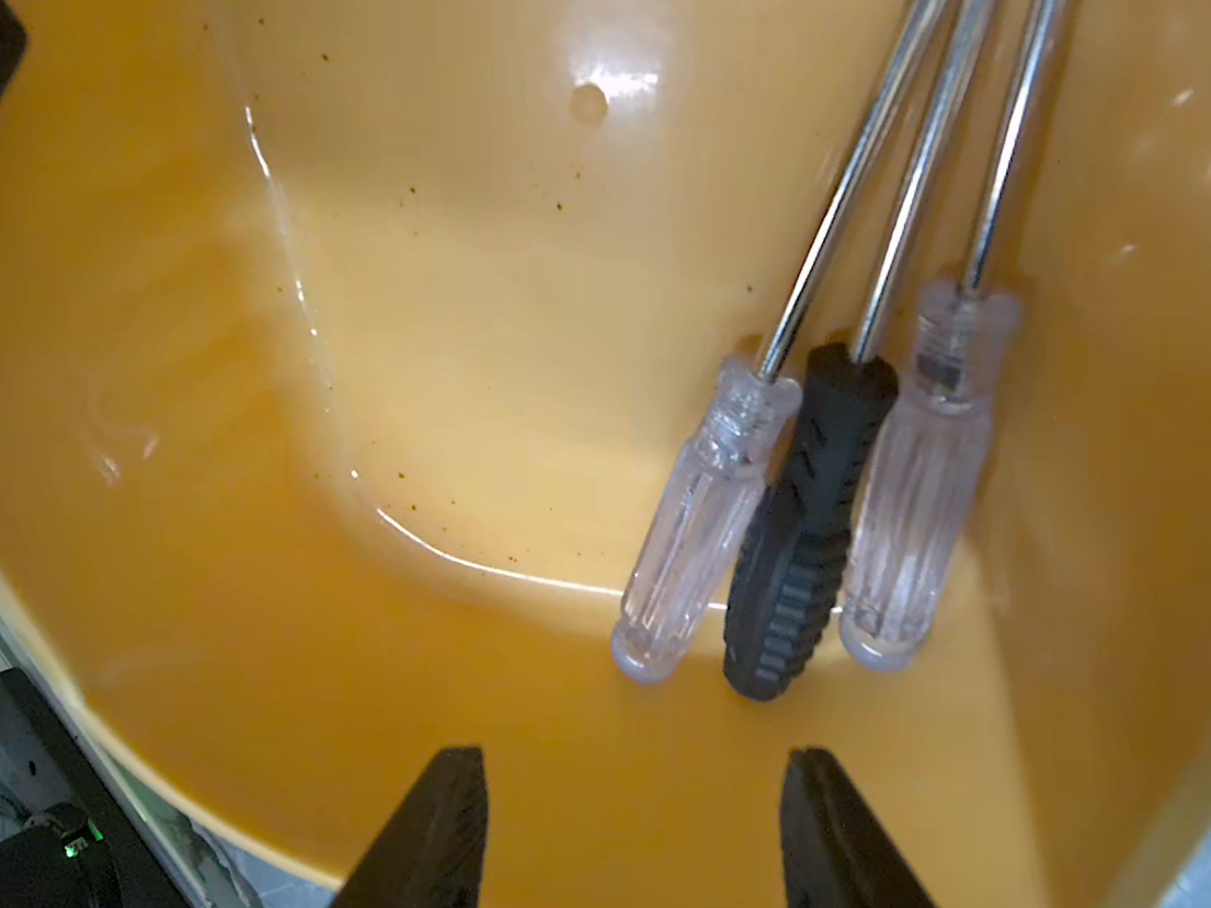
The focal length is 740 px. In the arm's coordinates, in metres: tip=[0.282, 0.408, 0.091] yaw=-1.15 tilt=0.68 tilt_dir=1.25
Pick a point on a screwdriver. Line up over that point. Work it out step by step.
Screwdriver: at (717, 481)
Spot straight below the gripper: (764, 643)
Offset right in the picture ≈ -0.008 m
Offset up in the picture ≈ 0.029 m
Picture right, in the arm's axes = (cos(yaw), sin(yaw)) = (cos(-1.15), sin(-1.15)) = (0.408, -0.913)
Picture up, in the arm's axes = (-sin(yaw), cos(yaw)) = (0.913, 0.408)
Move = offset right · picture right + offset up · picture up = -0.008 · (0.408, -0.913) + 0.029 · (0.913, 0.408) = (0.023, 0.019) m
New position = tip + move = (0.282, 0.408) + (0.023, 0.019) = (0.305, 0.427) m
Distance to move = √(0.023² + 0.019²) = 0.030 m
Lined up to begin with (within 0.02 m)? 0.030 ≥ 0.02, so no
